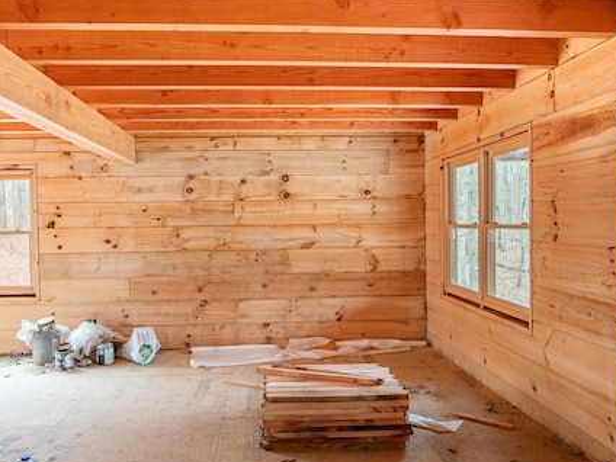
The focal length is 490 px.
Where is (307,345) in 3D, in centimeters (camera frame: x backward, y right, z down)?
(-531, -1, 123)

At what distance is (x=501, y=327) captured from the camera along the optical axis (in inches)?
152

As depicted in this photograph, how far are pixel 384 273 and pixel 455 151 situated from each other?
1.59 metres

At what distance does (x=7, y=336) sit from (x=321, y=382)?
12.6ft

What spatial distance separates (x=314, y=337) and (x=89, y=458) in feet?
9.30

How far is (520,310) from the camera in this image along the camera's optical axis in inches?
143

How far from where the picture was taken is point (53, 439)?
321 centimetres

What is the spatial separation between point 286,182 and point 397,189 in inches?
48.2

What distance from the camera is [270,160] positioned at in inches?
212

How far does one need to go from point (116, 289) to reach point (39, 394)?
4.73 feet

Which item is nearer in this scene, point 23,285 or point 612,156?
point 612,156

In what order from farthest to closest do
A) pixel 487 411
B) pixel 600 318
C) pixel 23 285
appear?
1. pixel 23 285
2. pixel 487 411
3. pixel 600 318

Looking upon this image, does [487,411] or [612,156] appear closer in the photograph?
[612,156]

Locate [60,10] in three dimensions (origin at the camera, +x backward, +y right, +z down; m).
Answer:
(-2.30, -1.16, -1.03)

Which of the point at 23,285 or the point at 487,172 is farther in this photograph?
the point at 23,285

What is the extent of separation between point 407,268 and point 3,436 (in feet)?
13.1

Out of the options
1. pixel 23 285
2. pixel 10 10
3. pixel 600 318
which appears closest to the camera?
pixel 10 10

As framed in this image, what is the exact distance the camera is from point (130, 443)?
3.13 m

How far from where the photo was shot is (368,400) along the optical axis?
3051 millimetres

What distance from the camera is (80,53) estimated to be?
2.77 metres

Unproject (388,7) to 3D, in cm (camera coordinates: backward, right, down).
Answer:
(-243, 39, -109)

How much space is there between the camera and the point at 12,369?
4775 mm

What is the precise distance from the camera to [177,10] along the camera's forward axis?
232 cm
